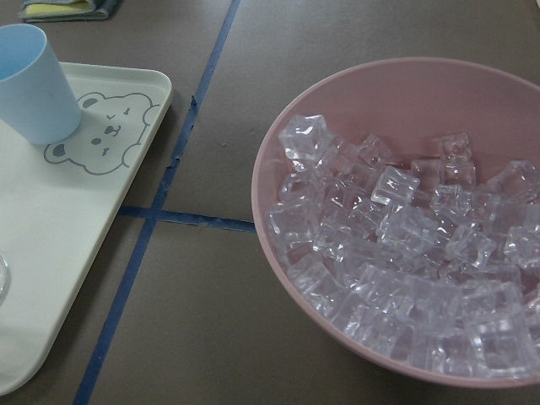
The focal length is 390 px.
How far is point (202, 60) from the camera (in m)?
0.426
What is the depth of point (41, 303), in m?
0.290
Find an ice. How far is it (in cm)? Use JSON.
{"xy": [396, 186], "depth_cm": 26.5}
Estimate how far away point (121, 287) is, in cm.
29.4
